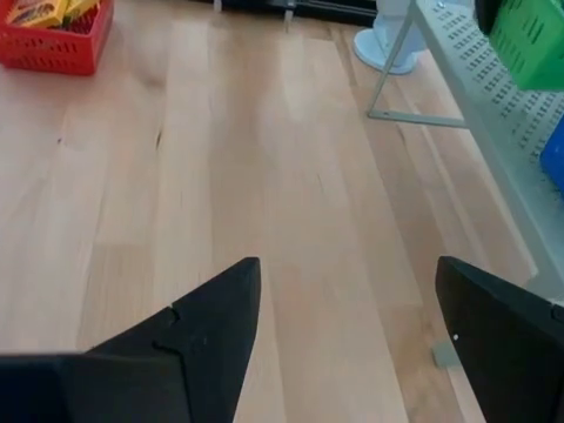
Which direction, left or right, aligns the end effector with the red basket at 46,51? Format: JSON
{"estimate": "left"}
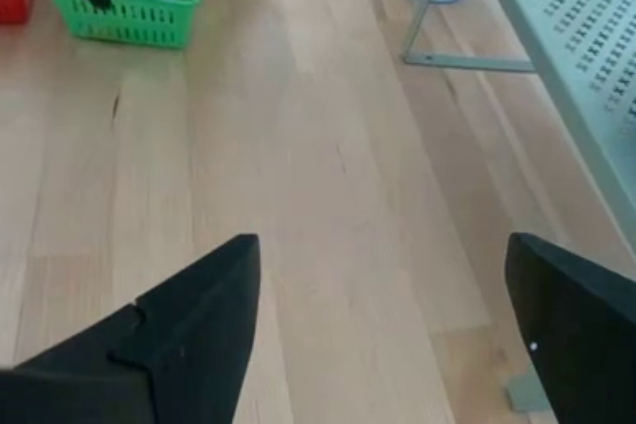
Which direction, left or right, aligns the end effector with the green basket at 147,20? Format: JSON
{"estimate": "left"}
